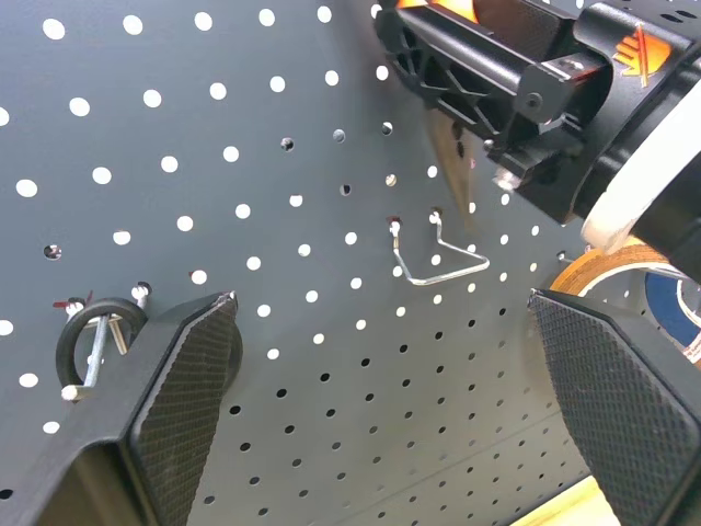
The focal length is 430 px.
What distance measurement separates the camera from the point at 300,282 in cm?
20.4

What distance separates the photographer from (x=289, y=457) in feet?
0.79

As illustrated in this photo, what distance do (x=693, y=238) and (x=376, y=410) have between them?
18.9cm

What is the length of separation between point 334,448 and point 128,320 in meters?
0.14

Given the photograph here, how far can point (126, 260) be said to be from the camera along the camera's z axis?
0.562 feet

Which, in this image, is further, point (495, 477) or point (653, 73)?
point (495, 477)

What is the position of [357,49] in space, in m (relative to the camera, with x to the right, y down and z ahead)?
(0.003, -0.091, 0.180)

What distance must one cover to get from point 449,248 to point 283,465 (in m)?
0.15

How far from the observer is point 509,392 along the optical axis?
0.30 meters

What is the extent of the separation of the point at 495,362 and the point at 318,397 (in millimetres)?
121

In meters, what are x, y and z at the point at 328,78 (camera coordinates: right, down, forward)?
(-0.009, -0.078, 0.179)

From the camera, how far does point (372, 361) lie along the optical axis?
0.24 meters

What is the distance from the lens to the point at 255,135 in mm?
175

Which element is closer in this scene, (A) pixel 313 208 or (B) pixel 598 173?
(B) pixel 598 173

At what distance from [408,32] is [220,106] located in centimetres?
7.7

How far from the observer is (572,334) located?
0.288 feet

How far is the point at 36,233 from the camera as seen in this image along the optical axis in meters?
0.16

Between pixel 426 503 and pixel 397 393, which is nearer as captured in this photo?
pixel 397 393

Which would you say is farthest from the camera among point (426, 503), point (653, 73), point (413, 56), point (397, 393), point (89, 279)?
point (426, 503)

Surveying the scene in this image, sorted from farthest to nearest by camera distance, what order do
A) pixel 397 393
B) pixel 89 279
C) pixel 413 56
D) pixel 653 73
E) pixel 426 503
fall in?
pixel 426 503
pixel 397 393
pixel 89 279
pixel 413 56
pixel 653 73

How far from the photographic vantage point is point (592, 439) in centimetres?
8.0

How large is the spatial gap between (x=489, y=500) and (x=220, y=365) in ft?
1.04

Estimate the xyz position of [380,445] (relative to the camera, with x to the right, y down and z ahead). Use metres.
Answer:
(0.018, 0.111, 0.264)
